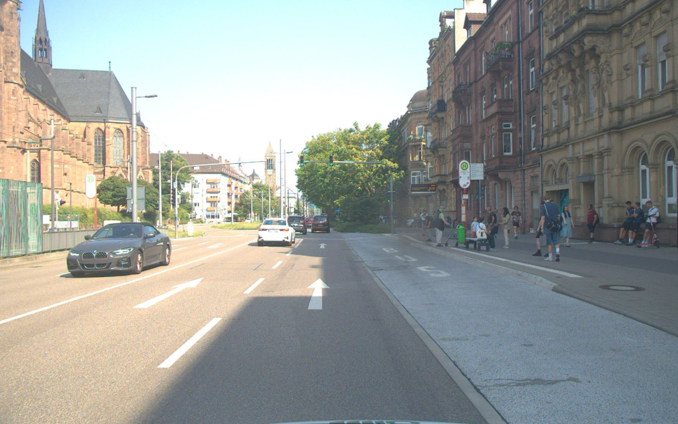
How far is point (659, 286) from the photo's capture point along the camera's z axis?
418 inches

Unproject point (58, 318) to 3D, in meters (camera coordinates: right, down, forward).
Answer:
(-4.28, 1.57, 8.53)

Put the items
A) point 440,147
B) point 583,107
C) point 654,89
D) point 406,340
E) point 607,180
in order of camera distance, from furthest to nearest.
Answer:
point 440,147 → point 583,107 → point 607,180 → point 654,89 → point 406,340

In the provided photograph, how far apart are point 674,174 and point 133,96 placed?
28.5 metres

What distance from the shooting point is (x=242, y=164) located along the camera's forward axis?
4437cm

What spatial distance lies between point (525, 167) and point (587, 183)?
8.57 m

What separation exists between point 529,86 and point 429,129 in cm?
3231

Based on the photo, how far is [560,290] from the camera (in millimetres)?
10637

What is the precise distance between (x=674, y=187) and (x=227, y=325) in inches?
798

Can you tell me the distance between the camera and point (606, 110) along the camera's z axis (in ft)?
84.5

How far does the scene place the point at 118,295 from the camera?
441 inches

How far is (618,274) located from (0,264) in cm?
1895

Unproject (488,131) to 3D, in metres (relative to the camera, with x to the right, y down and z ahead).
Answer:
(10.36, -5.26, 40.94)

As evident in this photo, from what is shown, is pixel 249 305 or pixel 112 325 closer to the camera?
pixel 112 325

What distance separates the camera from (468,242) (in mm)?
23228

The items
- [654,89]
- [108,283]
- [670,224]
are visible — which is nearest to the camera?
[108,283]

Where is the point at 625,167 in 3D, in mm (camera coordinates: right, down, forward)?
(12169, -1690, 24712)

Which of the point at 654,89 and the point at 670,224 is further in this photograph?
the point at 654,89

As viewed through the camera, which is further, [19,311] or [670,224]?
[670,224]

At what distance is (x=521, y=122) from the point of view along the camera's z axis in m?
37.5

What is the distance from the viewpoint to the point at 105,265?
15.5 metres

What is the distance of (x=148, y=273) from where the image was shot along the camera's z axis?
16.1 metres

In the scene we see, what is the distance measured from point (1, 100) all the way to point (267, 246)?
213 ft
